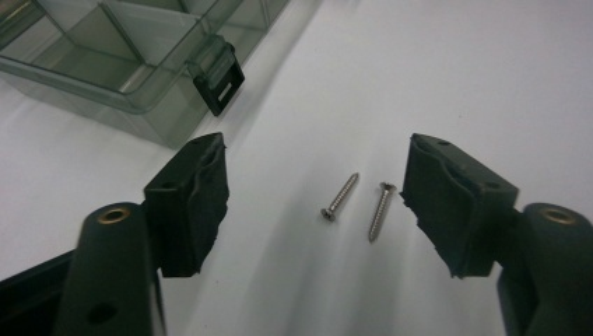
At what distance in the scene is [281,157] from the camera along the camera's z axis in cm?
14.2

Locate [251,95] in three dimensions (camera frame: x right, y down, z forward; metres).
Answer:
(-0.025, -0.039, 0.164)

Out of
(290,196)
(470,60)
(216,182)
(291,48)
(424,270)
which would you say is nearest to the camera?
(216,182)

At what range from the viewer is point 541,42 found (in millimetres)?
158

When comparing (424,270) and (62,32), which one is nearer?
(424,270)

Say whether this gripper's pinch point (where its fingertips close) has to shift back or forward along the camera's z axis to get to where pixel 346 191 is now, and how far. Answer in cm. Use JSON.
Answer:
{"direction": "forward", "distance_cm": 2.1}

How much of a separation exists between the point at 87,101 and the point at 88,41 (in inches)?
1.44

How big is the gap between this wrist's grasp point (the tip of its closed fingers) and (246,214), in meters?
0.04

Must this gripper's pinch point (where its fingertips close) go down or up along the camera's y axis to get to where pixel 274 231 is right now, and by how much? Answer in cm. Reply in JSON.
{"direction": "down", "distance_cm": 3.1}

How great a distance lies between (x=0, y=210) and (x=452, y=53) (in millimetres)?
243

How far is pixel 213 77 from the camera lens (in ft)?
0.45

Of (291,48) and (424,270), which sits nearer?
(424,270)

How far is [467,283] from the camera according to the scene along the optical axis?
106mm

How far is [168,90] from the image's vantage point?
125mm

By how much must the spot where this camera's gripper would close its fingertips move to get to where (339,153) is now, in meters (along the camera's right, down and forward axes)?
(0.015, -0.002, 0.032)

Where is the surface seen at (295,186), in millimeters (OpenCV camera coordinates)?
(0, 8, 134)

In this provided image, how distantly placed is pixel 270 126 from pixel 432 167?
0.286ft

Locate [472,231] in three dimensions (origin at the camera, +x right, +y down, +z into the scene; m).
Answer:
(0.041, 0.015, 0.070)

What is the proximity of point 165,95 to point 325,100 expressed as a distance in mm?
76

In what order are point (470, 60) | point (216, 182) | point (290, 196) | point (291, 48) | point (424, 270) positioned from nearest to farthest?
point (216, 182)
point (424, 270)
point (290, 196)
point (470, 60)
point (291, 48)

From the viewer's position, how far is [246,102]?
0.533 feet

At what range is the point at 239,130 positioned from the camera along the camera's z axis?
0.15 meters

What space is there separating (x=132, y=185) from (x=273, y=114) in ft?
0.25

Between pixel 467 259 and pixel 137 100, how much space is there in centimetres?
12.0

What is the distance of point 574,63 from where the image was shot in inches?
5.86

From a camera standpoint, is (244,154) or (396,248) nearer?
(396,248)

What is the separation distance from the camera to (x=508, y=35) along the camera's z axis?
0.16 metres
